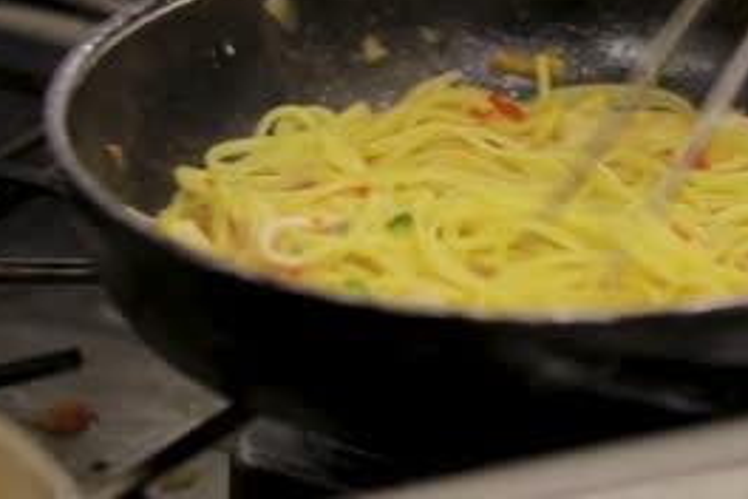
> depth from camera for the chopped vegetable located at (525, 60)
99.3 centimetres
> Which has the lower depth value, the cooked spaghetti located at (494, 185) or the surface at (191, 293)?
The surface at (191, 293)
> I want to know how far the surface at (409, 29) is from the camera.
98.1 centimetres
